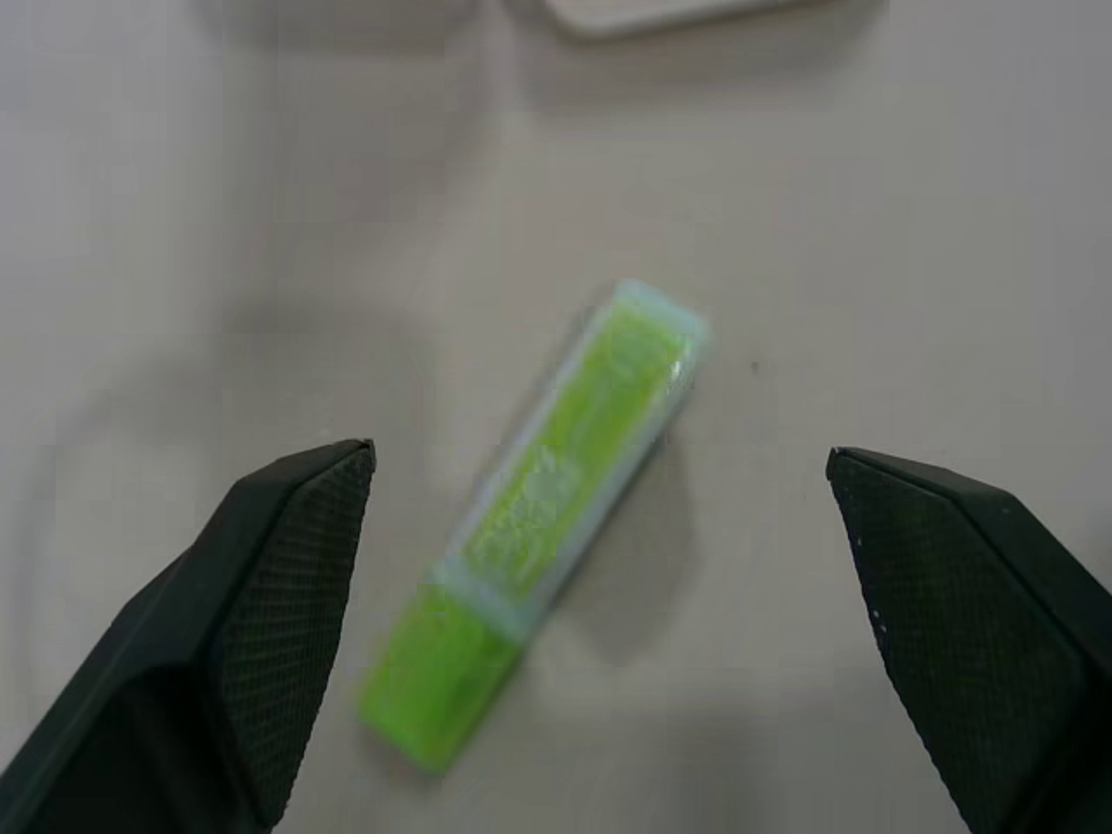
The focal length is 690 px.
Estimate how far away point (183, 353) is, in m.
0.173
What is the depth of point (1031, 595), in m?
0.062
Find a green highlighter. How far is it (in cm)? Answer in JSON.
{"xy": [541, 509], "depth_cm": 13.9}
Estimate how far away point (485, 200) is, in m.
0.159
